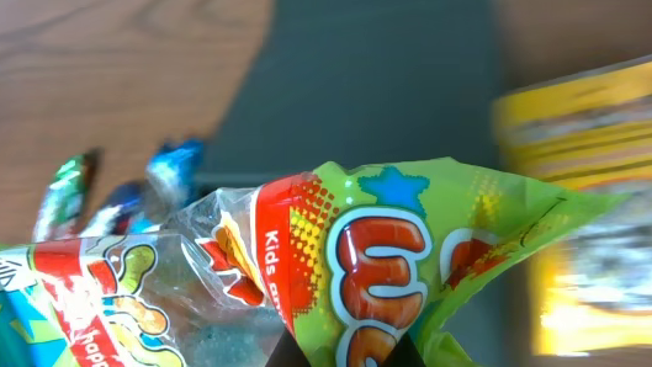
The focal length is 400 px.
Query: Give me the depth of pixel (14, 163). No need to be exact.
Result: Approx. 48 centimetres
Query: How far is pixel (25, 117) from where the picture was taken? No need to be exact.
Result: Approx. 49 centimetres
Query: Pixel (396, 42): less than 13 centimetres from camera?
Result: Nope
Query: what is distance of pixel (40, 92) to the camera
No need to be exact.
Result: Approx. 49 centimetres
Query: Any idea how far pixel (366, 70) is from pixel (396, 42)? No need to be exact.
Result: Approx. 4 centimetres
